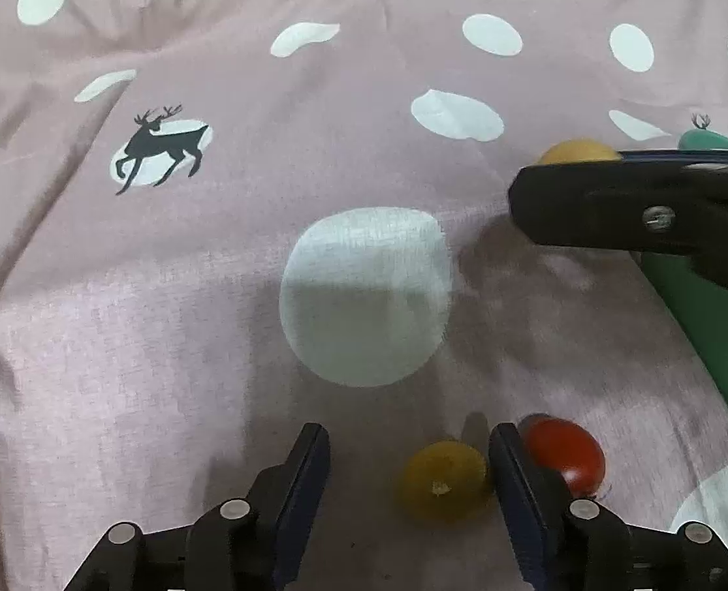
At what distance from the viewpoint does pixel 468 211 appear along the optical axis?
0.506 ft

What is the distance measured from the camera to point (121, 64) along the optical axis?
0.31 metres

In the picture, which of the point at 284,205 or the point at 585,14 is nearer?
the point at 284,205

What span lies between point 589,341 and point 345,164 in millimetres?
150

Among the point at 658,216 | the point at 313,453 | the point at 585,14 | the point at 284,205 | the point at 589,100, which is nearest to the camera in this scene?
the point at 658,216

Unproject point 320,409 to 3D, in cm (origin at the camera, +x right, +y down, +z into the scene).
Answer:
(-1.5, 3.8, 13.2)

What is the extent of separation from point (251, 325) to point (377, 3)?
0.38m

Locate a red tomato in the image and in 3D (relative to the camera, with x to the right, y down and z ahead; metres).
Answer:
(567, 454), at (0.061, 0.048, 0.103)

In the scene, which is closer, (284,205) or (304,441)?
(304,441)

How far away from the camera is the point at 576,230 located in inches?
2.80

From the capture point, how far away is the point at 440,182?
0.675 ft

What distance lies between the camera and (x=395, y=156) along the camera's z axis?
219 mm

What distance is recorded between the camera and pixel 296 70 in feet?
0.93

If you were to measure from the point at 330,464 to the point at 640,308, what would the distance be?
13.1 cm

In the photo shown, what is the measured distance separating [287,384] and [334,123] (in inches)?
6.75

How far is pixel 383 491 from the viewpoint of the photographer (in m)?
0.12

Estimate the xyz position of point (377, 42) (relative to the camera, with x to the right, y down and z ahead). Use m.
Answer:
(0.005, -0.233, 0.316)

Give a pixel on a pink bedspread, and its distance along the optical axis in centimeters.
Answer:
[217,307], 13.3 centimeters

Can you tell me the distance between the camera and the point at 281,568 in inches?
2.55

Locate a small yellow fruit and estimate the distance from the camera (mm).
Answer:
[444,480], 98 mm
